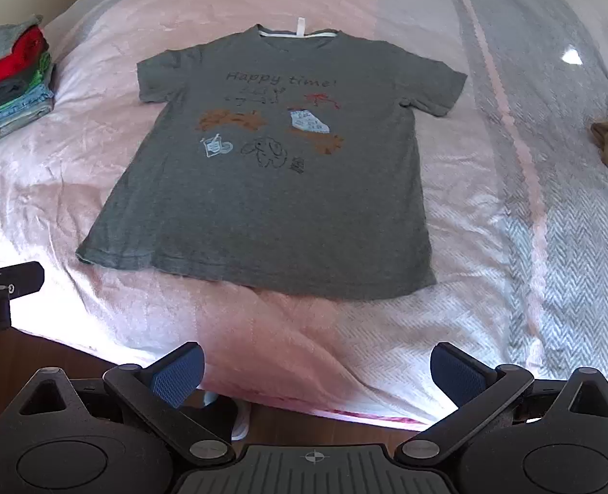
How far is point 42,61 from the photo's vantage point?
0.629 m

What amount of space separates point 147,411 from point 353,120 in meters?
0.544

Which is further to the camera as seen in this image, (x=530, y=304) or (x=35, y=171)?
(x=35, y=171)

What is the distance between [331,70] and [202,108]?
0.247 metres

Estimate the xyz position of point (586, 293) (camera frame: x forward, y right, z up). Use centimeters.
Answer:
(35.4, 35.9, -5.4)

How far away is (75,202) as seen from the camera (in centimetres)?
50.1

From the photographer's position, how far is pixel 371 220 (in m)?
0.454

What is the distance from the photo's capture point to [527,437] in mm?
52

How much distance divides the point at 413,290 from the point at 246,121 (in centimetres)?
36.9

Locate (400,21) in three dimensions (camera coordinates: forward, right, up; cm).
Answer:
(70.5, 21.9, 53.2)

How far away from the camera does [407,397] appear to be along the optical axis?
1.195 ft

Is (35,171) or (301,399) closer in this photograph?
(301,399)

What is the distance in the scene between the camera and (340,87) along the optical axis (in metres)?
0.597

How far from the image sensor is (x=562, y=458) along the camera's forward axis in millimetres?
44

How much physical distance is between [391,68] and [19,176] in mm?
764

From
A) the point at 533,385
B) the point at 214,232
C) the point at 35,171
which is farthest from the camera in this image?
the point at 35,171

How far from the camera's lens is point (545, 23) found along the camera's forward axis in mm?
615

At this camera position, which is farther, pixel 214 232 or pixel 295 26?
pixel 295 26

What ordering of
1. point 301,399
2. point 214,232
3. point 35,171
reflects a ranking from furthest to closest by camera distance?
point 35,171 > point 214,232 > point 301,399

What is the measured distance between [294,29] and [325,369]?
27.18 inches

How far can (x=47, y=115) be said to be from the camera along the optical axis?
0.651 m

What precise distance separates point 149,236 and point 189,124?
22.1cm

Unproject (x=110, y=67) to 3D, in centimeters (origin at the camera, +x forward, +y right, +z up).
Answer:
(70.3, -46.7, 43.6)
